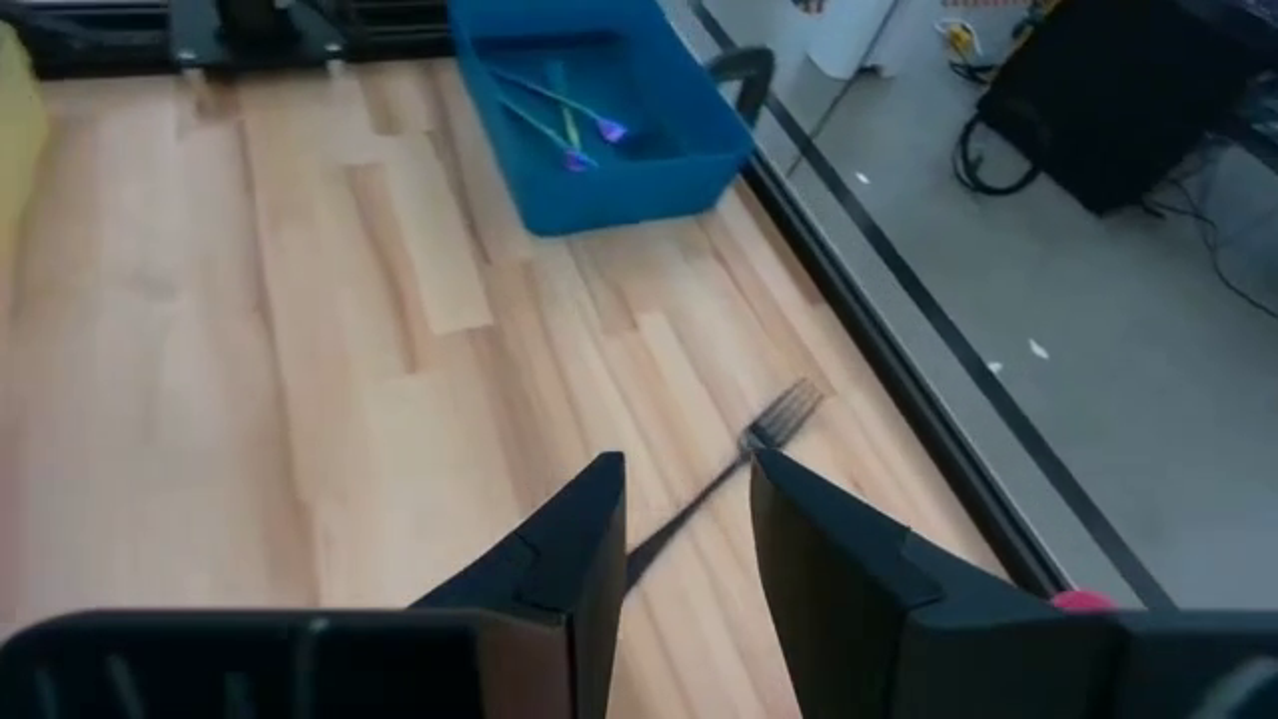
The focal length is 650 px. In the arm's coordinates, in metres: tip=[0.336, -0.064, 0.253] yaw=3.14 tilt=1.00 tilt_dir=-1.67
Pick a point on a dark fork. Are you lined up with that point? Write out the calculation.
Dark fork: pixel (731, 468)
Spot straight below the gripper: (569, 714)
Error right in the picture ≈ 0.093 m
Error up in the picture ≈ 0.141 m
Picture right, in the arm's axes = (cos(yaw), sin(yaw)) = (cos(3.14), sin(3.14)) = (-1.000, 0.002)
Picture up, in the arm's axes = (-sin(yaw), cos(yaw)) = (-0.002, -1.000)
Move = error right · picture right + error up · picture up = 0.093 · (-1.000, 0.002) + 0.141 · (-0.002, -1.000) = (-0.093, -0.141) m
Target = tip + move = (0.336, -0.064) + (-0.093, -0.141) = (0.243, -0.205) m
Distance to move = √((-0.093)² + (-0.141)²) = 0.169 m
Lined up (within 0.02 m)? 0.169 ≥ 0.02, so no
